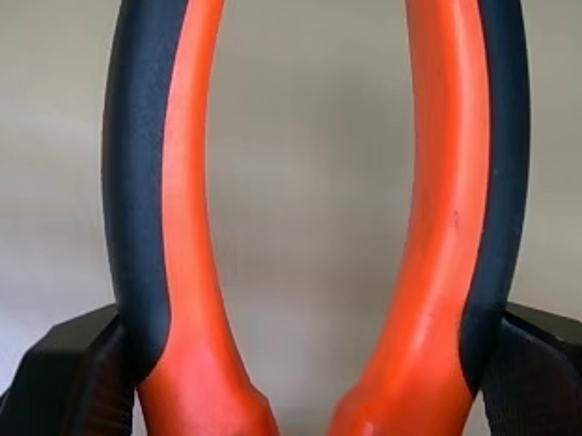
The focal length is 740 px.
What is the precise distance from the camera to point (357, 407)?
0.274 ft

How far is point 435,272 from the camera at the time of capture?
83 mm

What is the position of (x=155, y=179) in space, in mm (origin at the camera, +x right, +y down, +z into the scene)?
(-15, -4, 81)

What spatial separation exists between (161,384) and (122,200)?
21mm

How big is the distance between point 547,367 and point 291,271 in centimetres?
7.0

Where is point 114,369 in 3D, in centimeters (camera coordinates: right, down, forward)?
(-2.0, 1.7, 8.2)

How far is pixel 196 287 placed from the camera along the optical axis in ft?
0.27

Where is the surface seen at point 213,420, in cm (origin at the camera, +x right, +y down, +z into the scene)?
(-0.9, 2.3, 8.1)

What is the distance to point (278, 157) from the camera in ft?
0.49

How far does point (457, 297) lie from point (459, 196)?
0.01 metres

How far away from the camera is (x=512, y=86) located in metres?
0.09

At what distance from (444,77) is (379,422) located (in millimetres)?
40

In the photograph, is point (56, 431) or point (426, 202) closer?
point (56, 431)

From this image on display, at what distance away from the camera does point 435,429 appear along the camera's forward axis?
82 millimetres

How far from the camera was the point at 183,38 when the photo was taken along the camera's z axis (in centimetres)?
8.3

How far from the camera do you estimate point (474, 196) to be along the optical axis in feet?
0.28

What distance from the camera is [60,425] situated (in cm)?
6.6

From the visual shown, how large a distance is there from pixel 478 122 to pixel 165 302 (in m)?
0.04

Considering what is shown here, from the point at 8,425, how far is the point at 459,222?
0.05m
